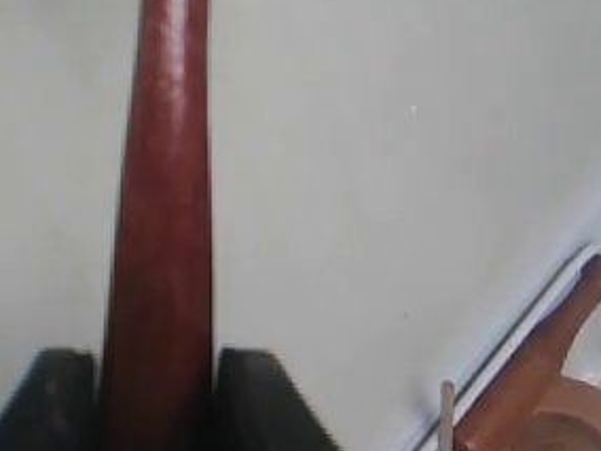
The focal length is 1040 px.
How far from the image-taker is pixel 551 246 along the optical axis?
619mm

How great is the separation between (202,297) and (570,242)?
0.545 m

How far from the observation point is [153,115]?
108mm

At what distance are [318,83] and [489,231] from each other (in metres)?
0.207

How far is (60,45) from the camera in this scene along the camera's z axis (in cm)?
26.5

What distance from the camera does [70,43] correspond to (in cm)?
26.8

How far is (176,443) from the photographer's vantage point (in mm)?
106

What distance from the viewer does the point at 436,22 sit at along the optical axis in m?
0.411

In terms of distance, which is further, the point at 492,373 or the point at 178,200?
the point at 492,373

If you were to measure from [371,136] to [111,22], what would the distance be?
0.161m

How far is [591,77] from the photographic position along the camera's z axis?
0.552 meters

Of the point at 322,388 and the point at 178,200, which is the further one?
the point at 322,388

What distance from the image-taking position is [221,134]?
33.8cm

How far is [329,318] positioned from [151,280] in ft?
1.170

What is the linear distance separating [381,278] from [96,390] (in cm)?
37.8

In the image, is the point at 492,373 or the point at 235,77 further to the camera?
the point at 492,373

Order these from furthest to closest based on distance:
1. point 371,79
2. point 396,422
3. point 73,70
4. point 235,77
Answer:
point 396,422 > point 371,79 > point 235,77 > point 73,70

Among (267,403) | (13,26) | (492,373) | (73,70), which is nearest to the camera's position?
(267,403)

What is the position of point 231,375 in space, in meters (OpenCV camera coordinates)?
(-0.007, 0.016, 0.109)

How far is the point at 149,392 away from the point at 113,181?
0.207 metres

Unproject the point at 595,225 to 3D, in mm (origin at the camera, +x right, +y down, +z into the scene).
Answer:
(171, -1, 646)

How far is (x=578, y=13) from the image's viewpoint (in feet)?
1.659

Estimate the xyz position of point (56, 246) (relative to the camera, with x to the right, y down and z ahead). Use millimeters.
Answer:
(-71, 7, 301)
